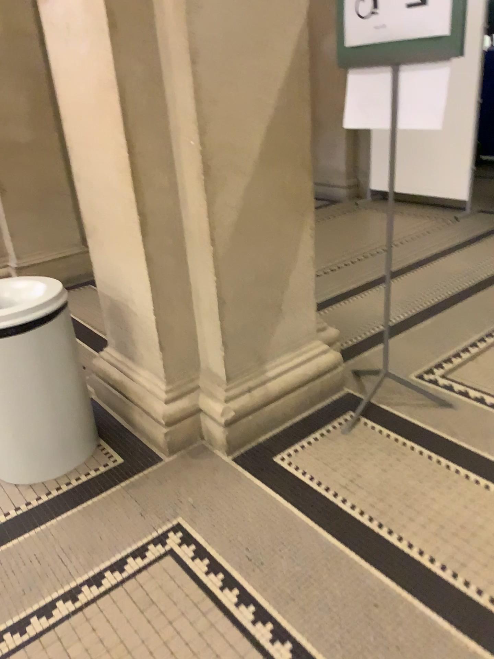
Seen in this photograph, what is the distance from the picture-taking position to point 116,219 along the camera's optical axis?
2139mm

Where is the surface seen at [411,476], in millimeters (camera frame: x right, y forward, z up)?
(620, 2076, -563)

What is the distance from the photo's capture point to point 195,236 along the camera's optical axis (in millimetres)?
2064

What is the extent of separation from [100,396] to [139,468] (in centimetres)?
57

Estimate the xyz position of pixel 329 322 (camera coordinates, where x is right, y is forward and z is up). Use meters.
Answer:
(0.51, 3.40, 0.04)

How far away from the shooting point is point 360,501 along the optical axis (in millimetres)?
1978

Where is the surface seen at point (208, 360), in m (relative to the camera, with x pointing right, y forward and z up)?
(-0.16, 2.25, -0.13)

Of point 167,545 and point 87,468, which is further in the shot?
point 87,468

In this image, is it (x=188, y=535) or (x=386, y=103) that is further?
(x=386, y=103)

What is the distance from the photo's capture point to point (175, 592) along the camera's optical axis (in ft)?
5.52

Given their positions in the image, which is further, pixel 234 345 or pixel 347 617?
pixel 234 345

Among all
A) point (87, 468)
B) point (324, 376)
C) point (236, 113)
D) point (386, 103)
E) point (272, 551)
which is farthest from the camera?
point (324, 376)

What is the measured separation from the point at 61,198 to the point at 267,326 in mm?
2670

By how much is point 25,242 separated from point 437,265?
10.3 feet

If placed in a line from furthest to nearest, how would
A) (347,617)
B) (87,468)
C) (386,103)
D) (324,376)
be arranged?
(324,376) → (87,468) → (386,103) → (347,617)

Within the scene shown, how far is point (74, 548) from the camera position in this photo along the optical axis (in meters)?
1.87

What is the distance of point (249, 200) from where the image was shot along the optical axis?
81.6 inches

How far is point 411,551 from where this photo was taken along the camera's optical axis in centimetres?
176

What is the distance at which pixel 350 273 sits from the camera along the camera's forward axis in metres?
4.18

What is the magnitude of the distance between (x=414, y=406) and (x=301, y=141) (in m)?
1.27

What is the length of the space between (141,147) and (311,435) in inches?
53.3

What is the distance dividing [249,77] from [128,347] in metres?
1.27

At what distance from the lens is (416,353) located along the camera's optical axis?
2.95m
